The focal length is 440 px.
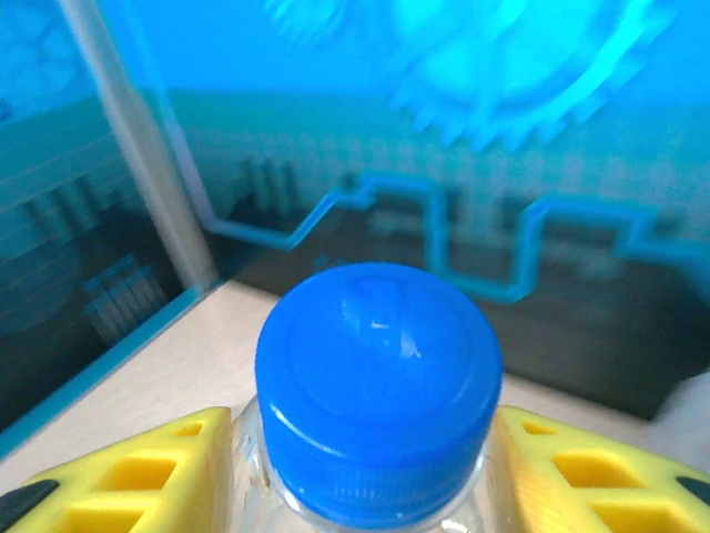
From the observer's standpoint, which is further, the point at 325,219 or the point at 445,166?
the point at 325,219

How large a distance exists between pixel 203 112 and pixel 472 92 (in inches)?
17.18

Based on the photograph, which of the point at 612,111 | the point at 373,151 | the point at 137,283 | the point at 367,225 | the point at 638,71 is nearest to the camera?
the point at 638,71

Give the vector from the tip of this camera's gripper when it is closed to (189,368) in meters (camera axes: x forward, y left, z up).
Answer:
(0.649, 0.289, -0.132)

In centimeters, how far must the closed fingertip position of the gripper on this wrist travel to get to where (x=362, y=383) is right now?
2.9

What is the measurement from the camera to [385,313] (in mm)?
81

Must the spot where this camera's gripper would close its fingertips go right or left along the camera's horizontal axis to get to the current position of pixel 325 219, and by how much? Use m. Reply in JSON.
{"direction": "left", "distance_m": 0.049}

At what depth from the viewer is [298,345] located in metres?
0.075

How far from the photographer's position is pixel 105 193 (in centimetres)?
75.3

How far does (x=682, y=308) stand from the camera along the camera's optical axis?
451mm

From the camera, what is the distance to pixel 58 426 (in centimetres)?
67.7

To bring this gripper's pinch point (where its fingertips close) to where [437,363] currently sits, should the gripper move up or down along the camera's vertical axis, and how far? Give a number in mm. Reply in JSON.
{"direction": "up", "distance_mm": 19}

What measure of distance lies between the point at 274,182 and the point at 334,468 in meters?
0.653

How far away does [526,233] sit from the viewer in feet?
1.644

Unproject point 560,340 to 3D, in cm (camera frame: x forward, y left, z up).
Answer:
(55.6, -26.3, -8.9)

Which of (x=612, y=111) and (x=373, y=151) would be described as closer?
(x=612, y=111)

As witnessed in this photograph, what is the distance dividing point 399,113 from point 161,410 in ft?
1.844

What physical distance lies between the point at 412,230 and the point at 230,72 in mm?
338

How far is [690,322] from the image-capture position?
45.5cm

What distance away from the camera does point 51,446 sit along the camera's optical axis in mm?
648

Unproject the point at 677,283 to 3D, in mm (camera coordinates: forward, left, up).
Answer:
(440, -329, -13)

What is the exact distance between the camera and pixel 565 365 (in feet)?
1.882

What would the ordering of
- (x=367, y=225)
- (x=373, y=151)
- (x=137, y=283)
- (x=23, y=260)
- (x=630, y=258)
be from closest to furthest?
(x=630, y=258) → (x=373, y=151) → (x=367, y=225) → (x=23, y=260) → (x=137, y=283)

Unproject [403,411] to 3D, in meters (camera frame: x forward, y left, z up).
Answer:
(0.066, -0.007, -0.021)

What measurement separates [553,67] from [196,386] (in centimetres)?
65.7

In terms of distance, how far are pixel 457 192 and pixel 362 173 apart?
0.438 ft

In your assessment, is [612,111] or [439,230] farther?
[439,230]
